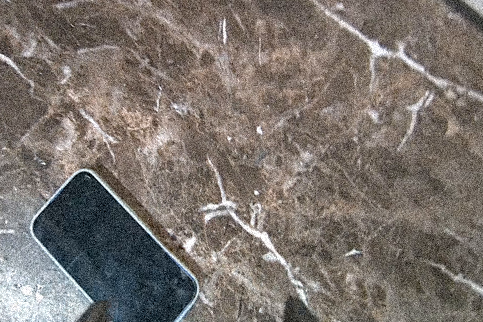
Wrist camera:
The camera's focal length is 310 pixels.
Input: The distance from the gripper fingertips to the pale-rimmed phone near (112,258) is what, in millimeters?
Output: 197
